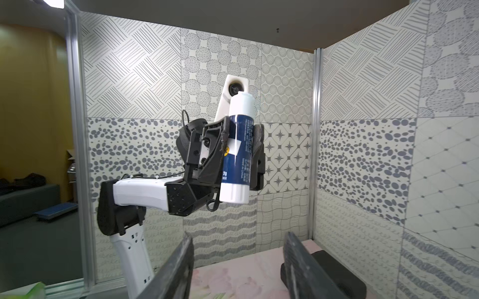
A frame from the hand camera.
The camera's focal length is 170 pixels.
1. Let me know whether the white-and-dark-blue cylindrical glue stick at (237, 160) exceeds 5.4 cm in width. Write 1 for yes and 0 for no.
0
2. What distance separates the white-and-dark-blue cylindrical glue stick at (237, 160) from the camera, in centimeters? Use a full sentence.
The range from the camera to the white-and-dark-blue cylindrical glue stick at (237, 160) is 14.0 cm.
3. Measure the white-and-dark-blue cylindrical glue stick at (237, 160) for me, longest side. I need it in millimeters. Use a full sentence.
Lengthwise, the white-and-dark-blue cylindrical glue stick at (237, 160) comes in at around 92 mm.
